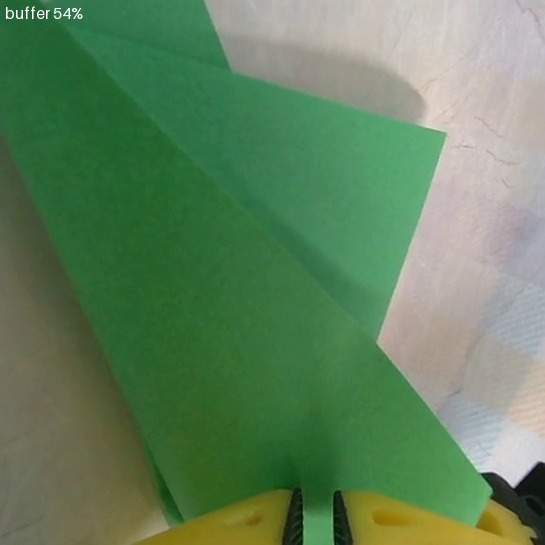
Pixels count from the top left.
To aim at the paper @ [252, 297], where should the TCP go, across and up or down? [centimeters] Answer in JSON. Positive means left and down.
{"left_cm": 0.9, "down_cm": -4.1}
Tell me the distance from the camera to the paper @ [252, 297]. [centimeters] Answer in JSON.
{"estimate_cm": 7.5}
